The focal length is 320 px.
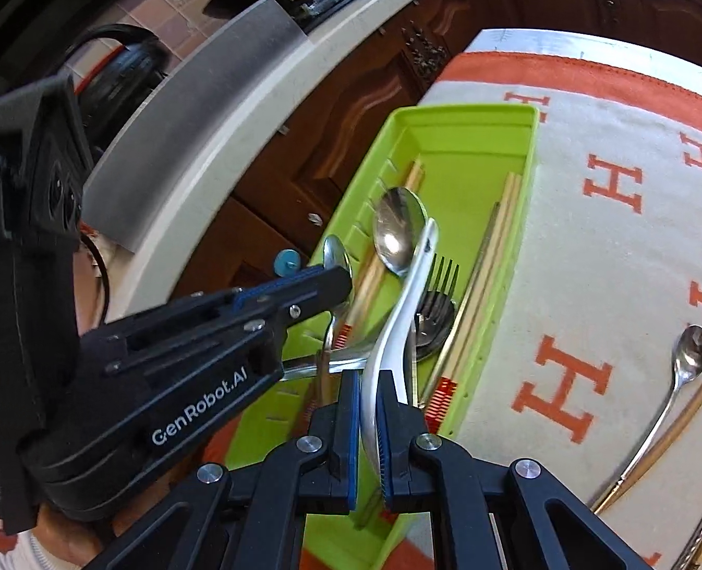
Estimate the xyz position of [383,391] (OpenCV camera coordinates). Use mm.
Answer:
(11, 36, 103)

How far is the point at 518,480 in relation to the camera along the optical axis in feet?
0.188

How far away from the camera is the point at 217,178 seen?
10.92 inches

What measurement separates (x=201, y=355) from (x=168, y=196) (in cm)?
28.8

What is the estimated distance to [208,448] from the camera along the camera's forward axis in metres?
0.246

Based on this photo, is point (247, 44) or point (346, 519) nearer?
point (346, 519)

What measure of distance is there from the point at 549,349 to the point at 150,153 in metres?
0.379

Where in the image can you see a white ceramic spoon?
(404,310)

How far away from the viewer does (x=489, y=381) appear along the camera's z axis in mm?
159

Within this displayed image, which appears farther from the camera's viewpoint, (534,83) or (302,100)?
(302,100)

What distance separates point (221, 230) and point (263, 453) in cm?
22.8

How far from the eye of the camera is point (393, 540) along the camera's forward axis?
108 millimetres

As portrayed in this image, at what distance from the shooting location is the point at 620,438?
0.105 metres

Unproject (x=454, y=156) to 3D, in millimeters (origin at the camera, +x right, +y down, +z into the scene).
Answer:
(84, -107, 240)

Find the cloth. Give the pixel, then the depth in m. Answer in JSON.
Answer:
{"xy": [599, 236], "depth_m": 0.154}

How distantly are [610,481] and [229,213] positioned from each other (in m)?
0.384

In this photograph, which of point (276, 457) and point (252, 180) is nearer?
point (276, 457)

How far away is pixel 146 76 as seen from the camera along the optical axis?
308 mm

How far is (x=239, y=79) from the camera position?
0.996ft

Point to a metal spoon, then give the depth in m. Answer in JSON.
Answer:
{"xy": [335, 257], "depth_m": 0.162}
